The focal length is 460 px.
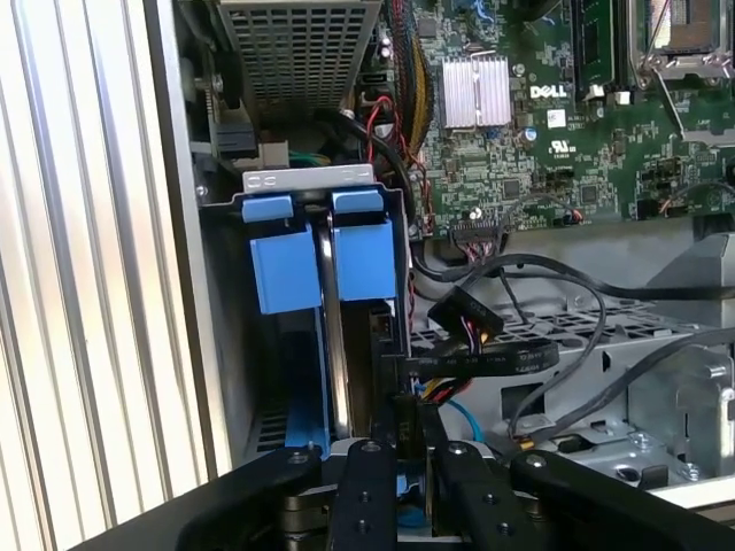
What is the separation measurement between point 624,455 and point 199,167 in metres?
0.229

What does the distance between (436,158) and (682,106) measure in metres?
0.191

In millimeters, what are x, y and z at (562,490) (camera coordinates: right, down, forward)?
(39, 42, 91)

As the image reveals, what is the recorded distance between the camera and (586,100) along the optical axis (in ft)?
1.005

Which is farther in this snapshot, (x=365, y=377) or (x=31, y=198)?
(x=31, y=198)

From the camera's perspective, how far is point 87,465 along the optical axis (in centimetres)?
28.5

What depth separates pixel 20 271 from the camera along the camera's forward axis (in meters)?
0.273

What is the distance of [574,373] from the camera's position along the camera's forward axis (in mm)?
241

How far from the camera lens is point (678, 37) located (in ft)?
1.036

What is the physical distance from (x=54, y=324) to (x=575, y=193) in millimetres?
354

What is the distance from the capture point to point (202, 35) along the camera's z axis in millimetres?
157

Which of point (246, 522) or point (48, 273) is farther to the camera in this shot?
point (48, 273)

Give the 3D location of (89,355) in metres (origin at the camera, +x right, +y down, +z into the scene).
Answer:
(-0.175, 0.046, 0.283)

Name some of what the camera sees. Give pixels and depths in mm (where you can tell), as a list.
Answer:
- black disk wire connector (389,370)
- cage (573,346): 245 mm

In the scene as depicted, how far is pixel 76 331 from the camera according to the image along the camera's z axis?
11.07 inches

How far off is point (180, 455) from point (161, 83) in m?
0.245

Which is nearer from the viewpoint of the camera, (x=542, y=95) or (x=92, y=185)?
(x=92, y=185)

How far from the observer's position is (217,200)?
0.527 feet
